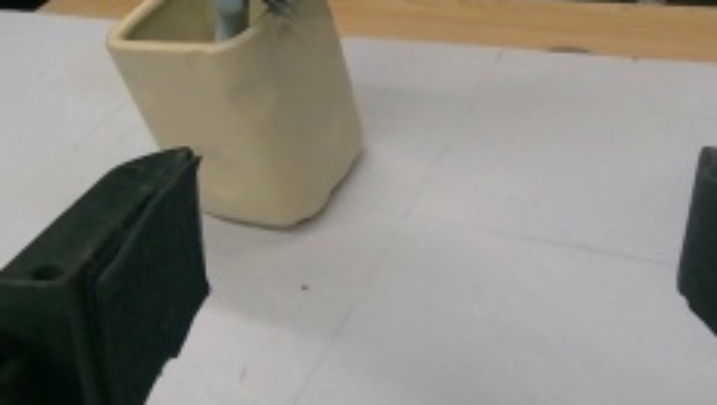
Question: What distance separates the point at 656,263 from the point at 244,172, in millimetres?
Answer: Around 182 mm, point to point.

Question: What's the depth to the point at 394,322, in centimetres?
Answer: Approximately 28.6 cm.

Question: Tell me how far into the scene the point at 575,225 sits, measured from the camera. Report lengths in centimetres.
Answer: Around 30.0 cm.

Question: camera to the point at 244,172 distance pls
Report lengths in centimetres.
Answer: 31.0 cm from the camera.

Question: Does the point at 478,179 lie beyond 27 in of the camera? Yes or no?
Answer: No.

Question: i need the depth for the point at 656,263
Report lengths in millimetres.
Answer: The depth is 275 mm.

